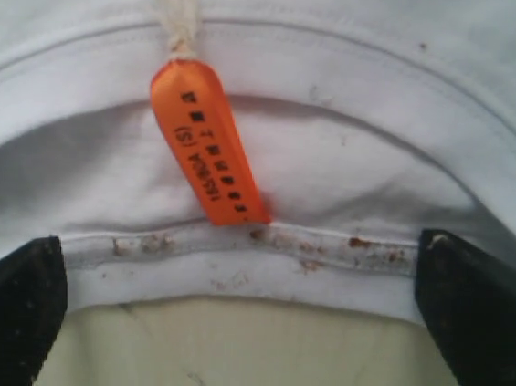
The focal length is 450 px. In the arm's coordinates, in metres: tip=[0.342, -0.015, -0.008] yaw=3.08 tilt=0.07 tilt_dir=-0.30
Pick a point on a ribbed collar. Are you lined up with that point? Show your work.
Ribbed collar: at (247, 267)
Going straight down, the gripper lands at: (243, 249)
Error right in the picture: about 0.000 m
Error up in the picture: about -0.007 m
Picture right, in the arm's axes = (cos(yaw), sin(yaw)) = (cos(3.08), sin(3.08)) = (-0.998, 0.062)
Picture up, in the arm's axes = (-sin(yaw), cos(yaw)) = (-0.062, -0.998)
Move = error right * picture right + error up * picture up = 0.000 * (-0.998, 0.062) + (-0.007) * (-0.062, -0.998) = (0.000, 0.007) m
Target = tip + move = (0.342, -0.015) + (0.000, 0.007) = (0.342, -0.008) m
Length of the move = sqrt(0.000^2 + 0.007^2) = 0.007 m
Lined up (within 0.02 m)? 0.007 < 0.02, so yes
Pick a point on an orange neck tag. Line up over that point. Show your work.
Orange neck tag: at (208, 143)
Going straight down, the gripper lands at: (243, 249)
Error right in the picture: about -0.008 m
Error up in the picture: about 0.037 m
Picture right, in the arm's axes = (cos(yaw), sin(yaw)) = (cos(3.08), sin(3.08)) = (-0.998, 0.062)
Picture up, in the arm's axes = (-sin(yaw), cos(yaw)) = (-0.062, -0.998)
Move = error right * picture right + error up * picture up = -0.008 * (-0.998, 0.062) + 0.037 * (-0.062, -0.998) = (0.006, -0.037) m
Target = tip + move = (0.342, -0.015) + (0.006, -0.037) = (0.348, -0.052) m
Length of the move = sqrt(0.006^2 + (-0.037)^2) = 0.037 m
Lined up before the move (within 0.02 m)? 0.037 >= 0.02, so no
